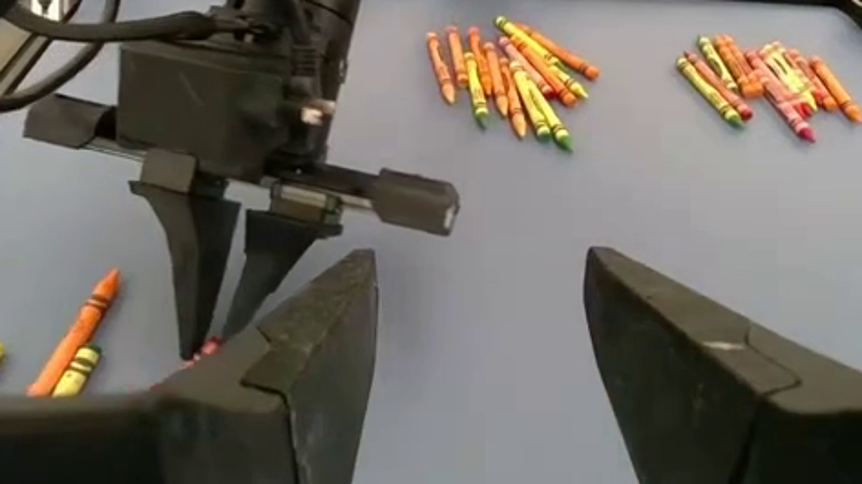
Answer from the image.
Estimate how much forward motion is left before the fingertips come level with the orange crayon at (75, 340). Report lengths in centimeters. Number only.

11.8

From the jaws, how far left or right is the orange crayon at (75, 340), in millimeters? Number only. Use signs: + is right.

-161

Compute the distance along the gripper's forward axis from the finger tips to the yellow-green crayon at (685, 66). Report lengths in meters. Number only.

0.390

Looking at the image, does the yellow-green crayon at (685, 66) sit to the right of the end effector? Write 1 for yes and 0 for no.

1

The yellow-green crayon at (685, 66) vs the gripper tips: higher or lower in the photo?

higher

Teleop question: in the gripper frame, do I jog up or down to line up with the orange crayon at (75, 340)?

down

